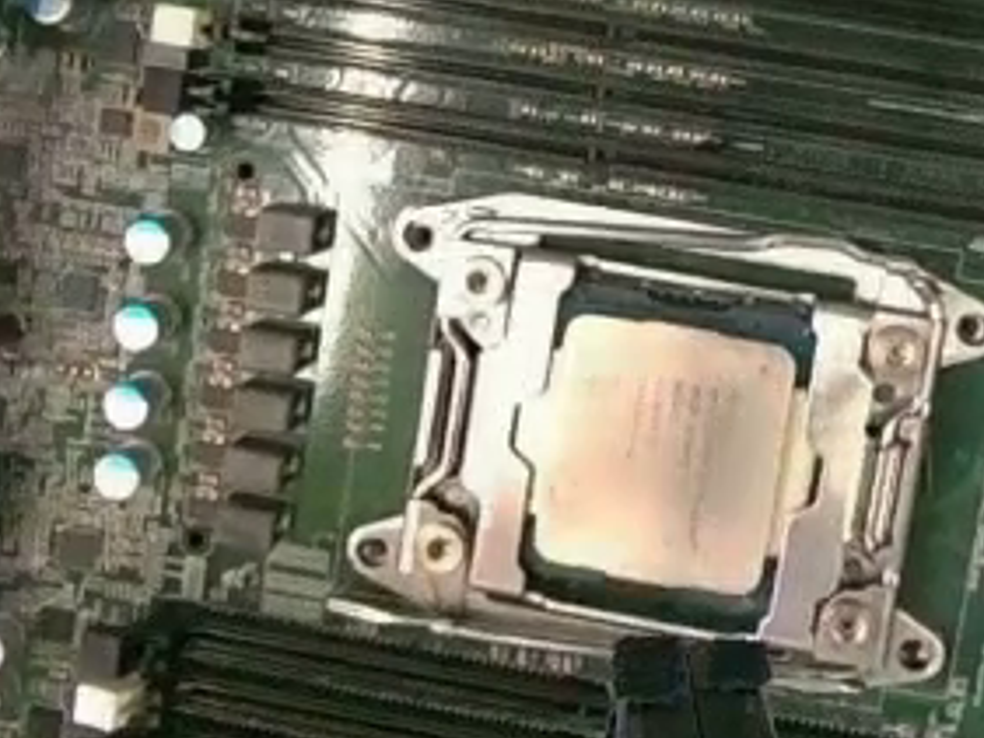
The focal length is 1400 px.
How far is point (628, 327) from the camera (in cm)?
22.7
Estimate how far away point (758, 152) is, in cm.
23.0
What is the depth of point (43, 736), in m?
0.249
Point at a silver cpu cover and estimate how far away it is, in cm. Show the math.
Location: (681, 410)
Endpoints: (425, 404), (917, 475)
Apparent size = sqrt((917 - 425)^2 + (475 - 404)^2) = 497 px
Actual size ≈ 8.2 cm
Distance from the camera = focal length * actual size / apparent size = 1400 * 8.2 / 497 = 23.1 cm
